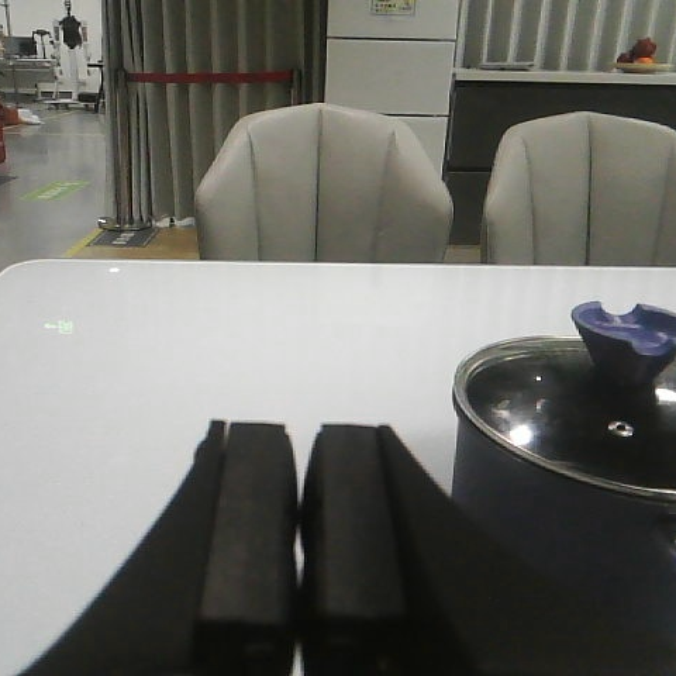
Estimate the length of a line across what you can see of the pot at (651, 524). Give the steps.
Physical span: about 14.5 cm
Opposite edges: (605, 311), (605, 607)
Span in the image = 607 - 311 = 296 px
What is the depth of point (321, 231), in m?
1.392
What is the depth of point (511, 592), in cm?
7.2
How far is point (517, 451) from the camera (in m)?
0.323
